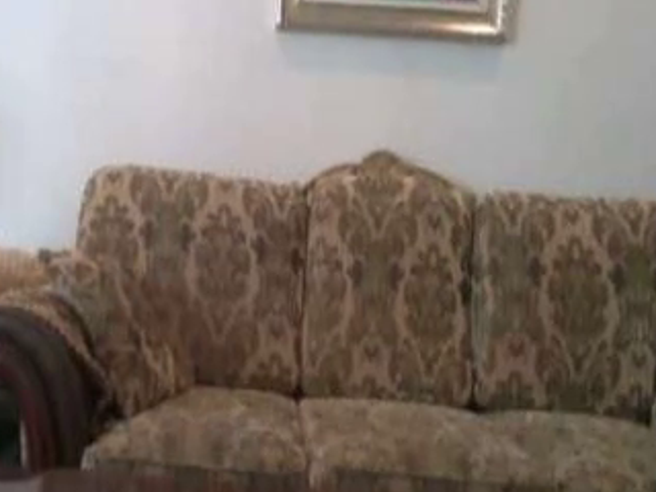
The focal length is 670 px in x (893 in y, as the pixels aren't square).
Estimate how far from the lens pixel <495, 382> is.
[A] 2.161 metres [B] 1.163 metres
A
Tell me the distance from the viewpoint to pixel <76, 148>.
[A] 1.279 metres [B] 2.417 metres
B
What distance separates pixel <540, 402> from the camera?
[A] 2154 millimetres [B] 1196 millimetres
A
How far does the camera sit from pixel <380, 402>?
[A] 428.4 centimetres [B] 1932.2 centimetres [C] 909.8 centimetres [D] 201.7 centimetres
D
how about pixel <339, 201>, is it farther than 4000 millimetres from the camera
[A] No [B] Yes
A
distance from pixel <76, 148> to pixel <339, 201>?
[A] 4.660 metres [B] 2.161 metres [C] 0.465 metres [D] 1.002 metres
D
